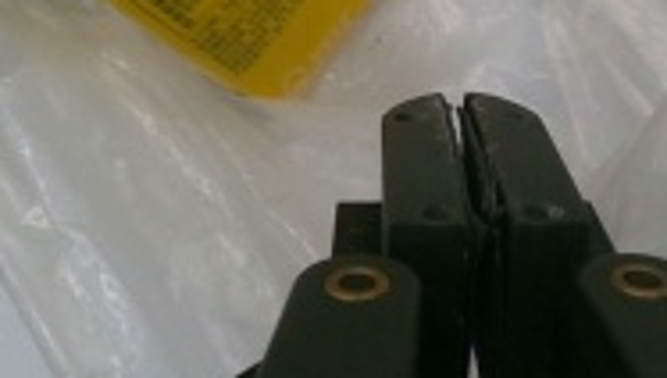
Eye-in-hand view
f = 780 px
Prompt: Which sits in front relative to the camera, the point at [654, 44] or the point at [344, 87]?
Response: the point at [654, 44]

Prompt: Which sits in front relative to the camera, the point at [369, 147] or the point at [565, 304]?
Response: the point at [565, 304]

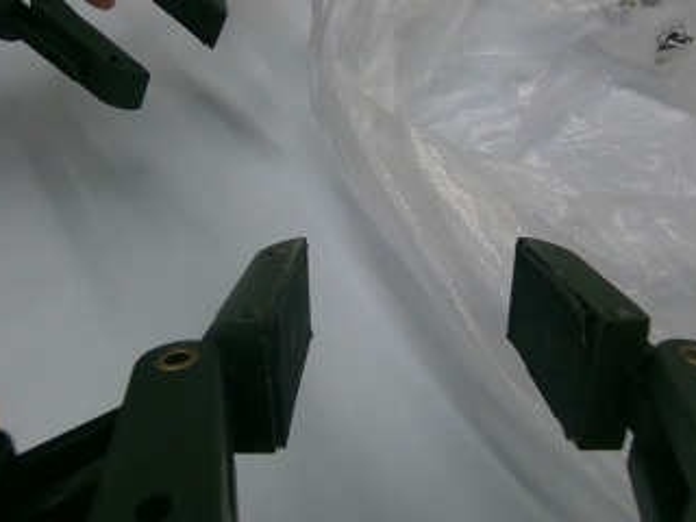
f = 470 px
Prompt: Which sits in front relative to the camera, the point at [101, 22] or the point at [307, 216]?
Response: the point at [307, 216]

Prompt: Which sits in front relative to the camera, the point at [22, 192] or the point at [327, 222]?
Response: the point at [327, 222]

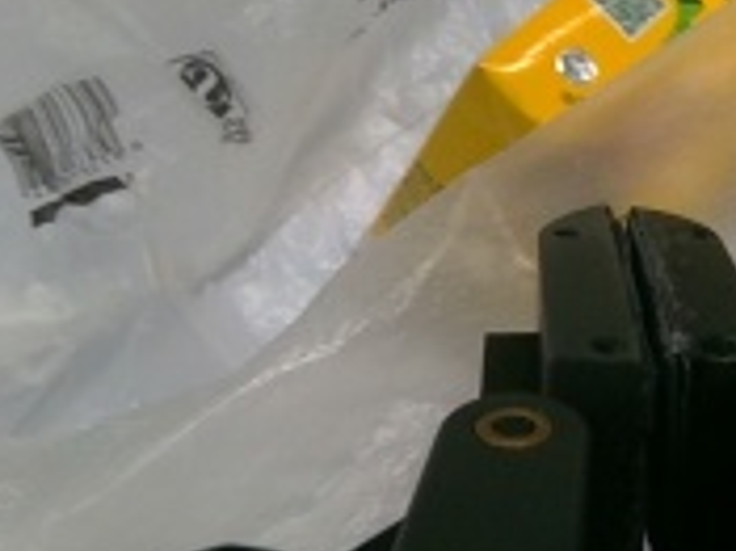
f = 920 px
Prompt: Which sits in front relative to the camera, the point at [569, 519] or the point at [98, 401]?
Response: the point at [569, 519]

Prompt: Which sits in front relative to the camera, the point at [481, 170] or the point at [595, 225]?
Response: the point at [595, 225]

